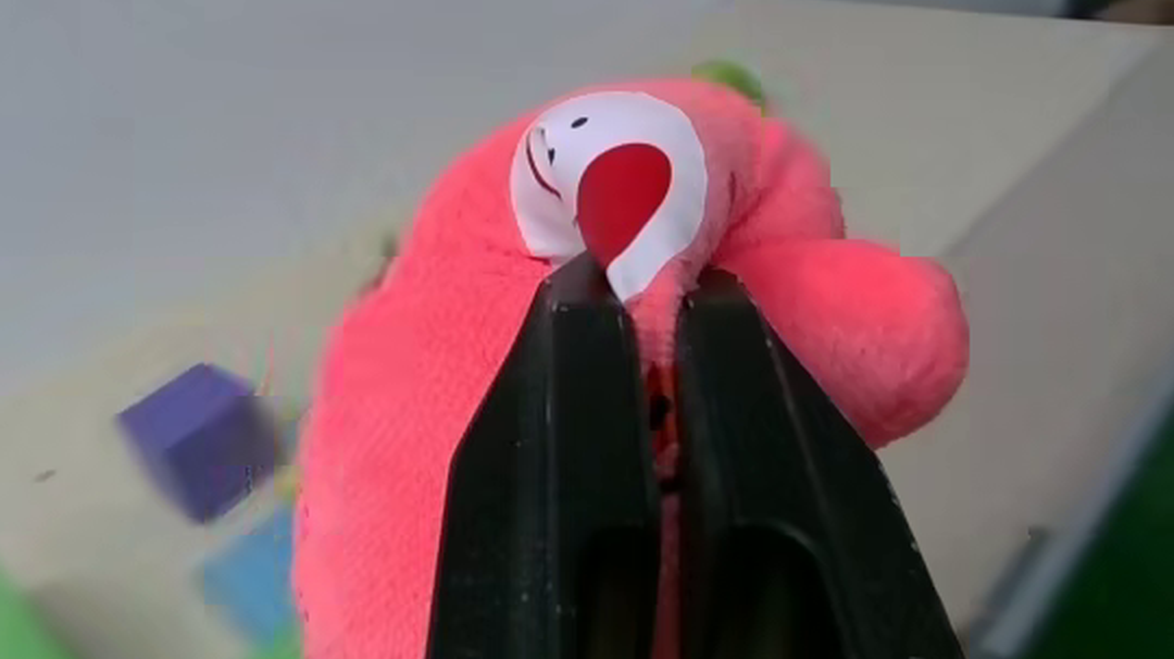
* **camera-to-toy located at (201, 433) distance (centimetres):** 37
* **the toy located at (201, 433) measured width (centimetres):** 5
